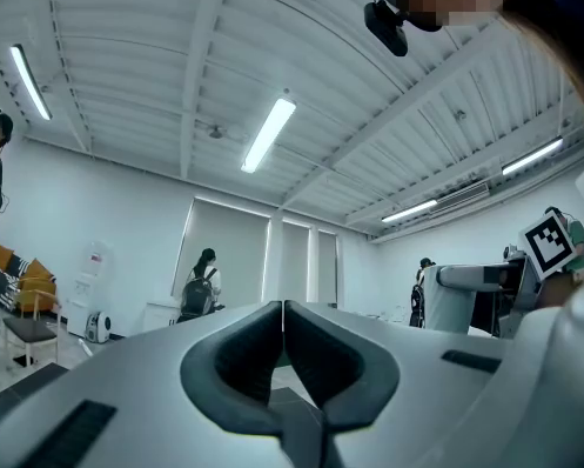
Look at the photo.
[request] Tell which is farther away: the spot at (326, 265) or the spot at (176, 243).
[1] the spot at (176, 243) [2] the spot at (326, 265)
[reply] [2]
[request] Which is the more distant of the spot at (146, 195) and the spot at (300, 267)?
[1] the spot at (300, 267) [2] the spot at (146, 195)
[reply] [1]
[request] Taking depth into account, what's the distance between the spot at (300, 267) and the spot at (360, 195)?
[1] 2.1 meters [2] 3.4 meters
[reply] [1]
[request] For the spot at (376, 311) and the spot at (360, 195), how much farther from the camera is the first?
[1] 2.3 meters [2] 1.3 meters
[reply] [2]
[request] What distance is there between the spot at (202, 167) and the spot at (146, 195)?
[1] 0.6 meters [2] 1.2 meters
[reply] [2]
